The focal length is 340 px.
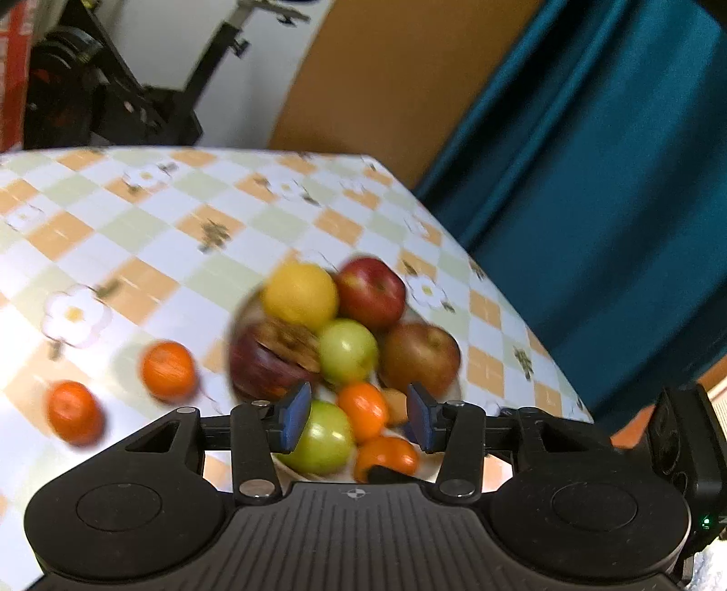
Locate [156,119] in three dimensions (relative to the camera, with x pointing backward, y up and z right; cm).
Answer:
(-74.3, 54.3, -58.0)

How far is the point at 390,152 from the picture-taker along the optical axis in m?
0.605

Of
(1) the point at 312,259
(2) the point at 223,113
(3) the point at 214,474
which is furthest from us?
(2) the point at 223,113

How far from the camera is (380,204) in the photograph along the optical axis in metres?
0.489

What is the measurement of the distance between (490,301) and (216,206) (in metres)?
0.369

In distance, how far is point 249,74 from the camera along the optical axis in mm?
904

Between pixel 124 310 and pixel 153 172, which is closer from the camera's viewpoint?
pixel 124 310

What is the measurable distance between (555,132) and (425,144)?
251mm

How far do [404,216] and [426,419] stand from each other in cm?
42.9

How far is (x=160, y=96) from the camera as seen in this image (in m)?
0.710

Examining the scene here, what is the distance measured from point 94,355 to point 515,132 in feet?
2.258

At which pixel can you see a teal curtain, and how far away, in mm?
[591, 227], 392 mm

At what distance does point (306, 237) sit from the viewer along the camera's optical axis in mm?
356

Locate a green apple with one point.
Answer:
[323, 439]

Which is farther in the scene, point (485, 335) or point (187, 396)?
point (485, 335)

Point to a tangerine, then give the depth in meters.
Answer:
(364, 409), 0.209 meters

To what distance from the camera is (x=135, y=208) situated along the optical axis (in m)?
0.272

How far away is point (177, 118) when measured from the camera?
2.493 ft

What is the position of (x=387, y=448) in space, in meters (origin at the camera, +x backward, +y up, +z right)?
(-0.195, -0.086, 0.018)

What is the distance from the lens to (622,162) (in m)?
0.328
